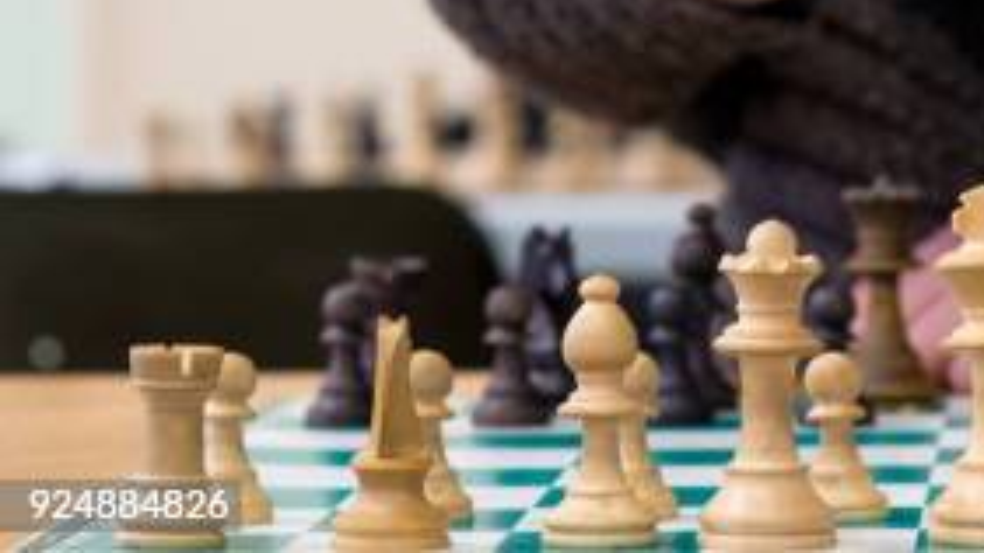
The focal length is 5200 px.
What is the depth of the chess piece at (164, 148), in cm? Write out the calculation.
Endpoints: (167, 111), (167, 185)
True size ≈ 5.8 cm
Apparent size = 185 - 111 = 74 px
Depth = focal length * true size / apparent size = 5200 * 5.8 / 74 = 407.6 cm
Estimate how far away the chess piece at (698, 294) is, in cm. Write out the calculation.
Endpoints: (698, 202), (711, 408)
True size ≈ 6.8 cm
Apparent size = sqrt((711 - 698)^2 + (408 - 202)^2) = 206 px
Depth = focal length * true size / apparent size = 5200 * 6.8 / 206 = 171.7 cm
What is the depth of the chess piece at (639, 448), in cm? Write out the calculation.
Endpoints: (638, 353), (658, 523)
True size ≈ 4.8 cm
Apparent size = sqrt((658 - 638)^2 + (523 - 353)^2) = 171 px
Depth = focal length * true size / apparent size = 5200 * 4.8 / 171 = 146.0 cm
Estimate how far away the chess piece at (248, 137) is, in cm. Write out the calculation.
Endpoints: (247, 101), (254, 185)
True size ≈ 6.5 cm
Apparent size = sqrt((254 - 247)^2 + (185 - 101)^2) = 84 px
Depth = focal length * true size / apparent size = 5200 * 6.5 / 84 = 402.4 cm
